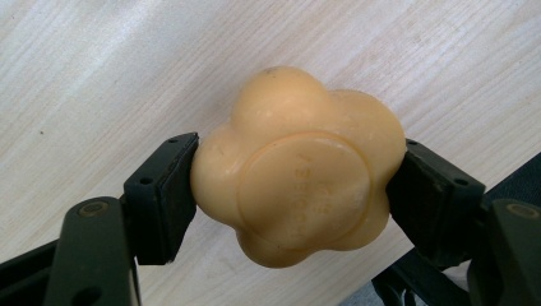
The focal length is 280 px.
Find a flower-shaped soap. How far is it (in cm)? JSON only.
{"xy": [295, 166], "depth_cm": 7.4}
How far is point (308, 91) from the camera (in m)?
0.074
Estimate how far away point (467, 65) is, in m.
0.136
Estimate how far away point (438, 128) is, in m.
0.143
